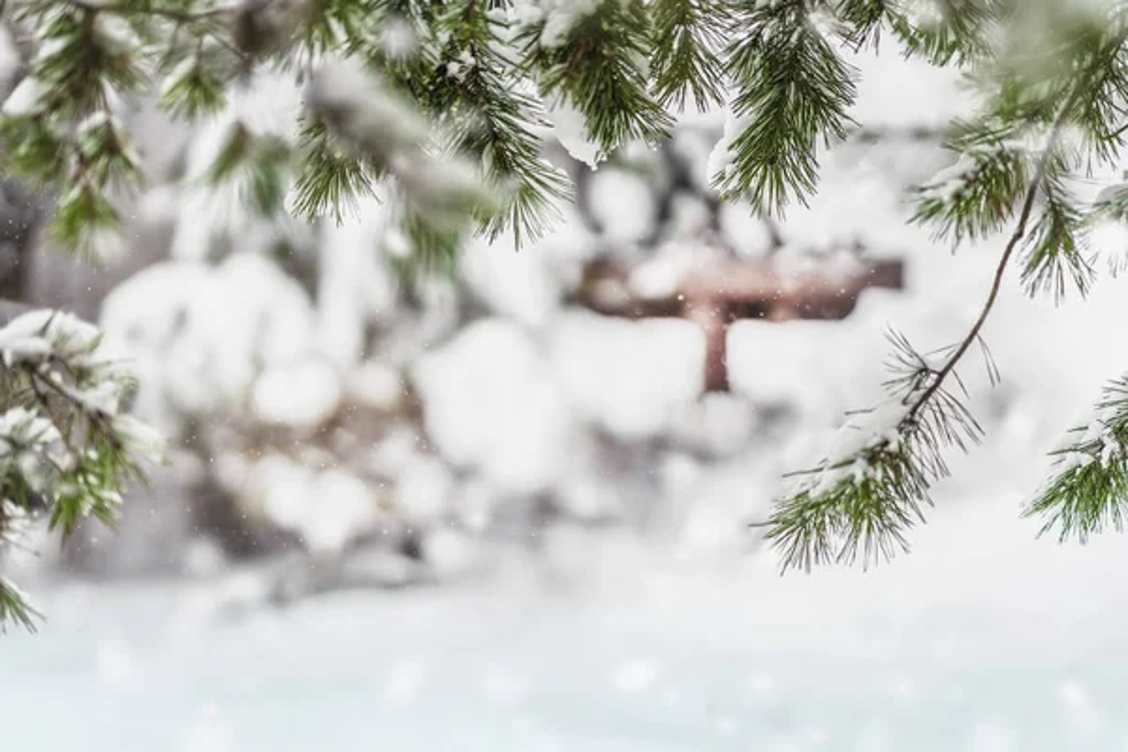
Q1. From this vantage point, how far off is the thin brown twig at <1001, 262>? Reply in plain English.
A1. Depth: 83.1 cm.

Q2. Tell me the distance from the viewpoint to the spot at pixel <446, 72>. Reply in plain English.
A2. I'd say 84.3 cm.

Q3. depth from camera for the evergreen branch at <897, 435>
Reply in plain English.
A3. It's 84.4 cm away.

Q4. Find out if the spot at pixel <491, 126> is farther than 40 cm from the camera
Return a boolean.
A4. true

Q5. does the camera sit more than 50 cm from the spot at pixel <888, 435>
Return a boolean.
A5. true

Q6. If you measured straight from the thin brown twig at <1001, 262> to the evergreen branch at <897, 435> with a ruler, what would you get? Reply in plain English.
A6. My estimate is 12.6 cm.

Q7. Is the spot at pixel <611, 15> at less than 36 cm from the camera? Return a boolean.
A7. false

